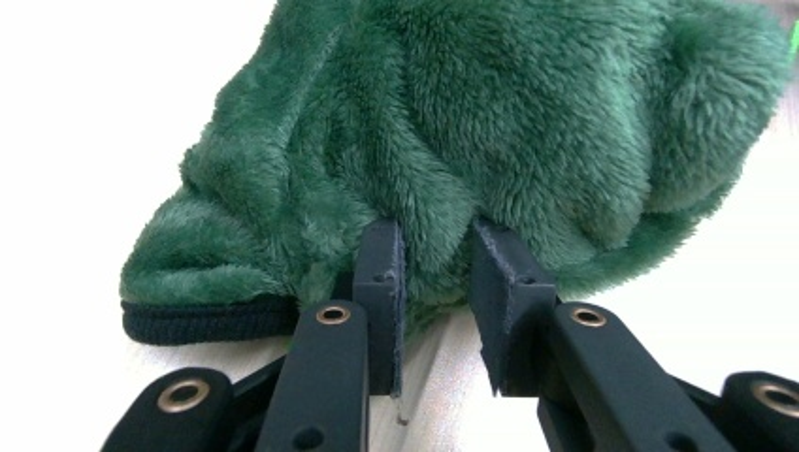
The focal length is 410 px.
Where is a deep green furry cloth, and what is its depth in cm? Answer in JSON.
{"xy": [562, 117], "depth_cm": 8.2}
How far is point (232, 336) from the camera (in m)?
0.105
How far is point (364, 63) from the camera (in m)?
0.092
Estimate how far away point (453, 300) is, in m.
0.109
